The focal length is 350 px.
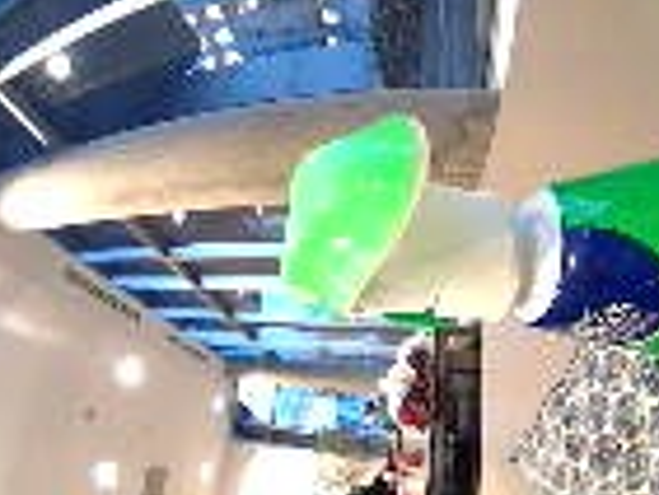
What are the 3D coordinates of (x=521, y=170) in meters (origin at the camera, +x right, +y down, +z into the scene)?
(0.353, -0.149, 0.626)

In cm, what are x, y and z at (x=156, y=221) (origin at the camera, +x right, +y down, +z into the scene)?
(-178.5, -31.3, 346.2)

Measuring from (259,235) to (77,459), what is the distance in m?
3.306

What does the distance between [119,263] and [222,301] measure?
4.972ft

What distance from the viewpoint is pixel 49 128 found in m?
2.196

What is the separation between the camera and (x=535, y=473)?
37.3cm

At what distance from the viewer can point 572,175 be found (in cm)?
43.0

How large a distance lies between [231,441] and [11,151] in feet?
19.090

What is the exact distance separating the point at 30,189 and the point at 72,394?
7.939ft

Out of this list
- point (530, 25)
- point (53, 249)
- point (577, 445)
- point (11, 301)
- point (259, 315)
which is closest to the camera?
point (577, 445)

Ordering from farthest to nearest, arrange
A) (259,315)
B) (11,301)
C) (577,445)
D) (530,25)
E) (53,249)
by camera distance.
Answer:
(259,315) → (53,249) → (11,301) → (530,25) → (577,445)

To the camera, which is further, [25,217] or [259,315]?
[259,315]

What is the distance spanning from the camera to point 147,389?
4.245 metres

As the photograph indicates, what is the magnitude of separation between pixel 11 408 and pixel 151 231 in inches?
91.47

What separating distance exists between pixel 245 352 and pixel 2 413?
4294 mm

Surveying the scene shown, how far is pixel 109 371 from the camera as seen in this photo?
3679 mm

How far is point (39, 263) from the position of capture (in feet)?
9.703

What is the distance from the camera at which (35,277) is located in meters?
2.875

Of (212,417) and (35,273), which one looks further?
(212,417)

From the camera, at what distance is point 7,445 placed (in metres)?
2.120

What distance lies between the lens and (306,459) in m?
5.497

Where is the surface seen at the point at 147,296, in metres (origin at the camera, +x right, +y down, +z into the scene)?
(-2.541, 0.639, 4.537)

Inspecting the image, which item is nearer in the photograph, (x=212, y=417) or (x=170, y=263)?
(x=170, y=263)
